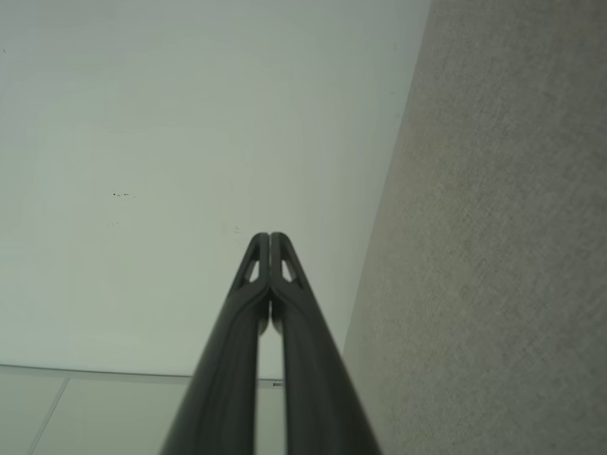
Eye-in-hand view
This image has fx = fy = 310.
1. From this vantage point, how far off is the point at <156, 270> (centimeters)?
about 76.5 cm
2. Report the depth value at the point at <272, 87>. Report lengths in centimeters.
about 52.2 cm
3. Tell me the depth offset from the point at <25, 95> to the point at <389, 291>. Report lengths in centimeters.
about -12.1 cm
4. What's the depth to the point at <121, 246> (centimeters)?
about 71.2 cm
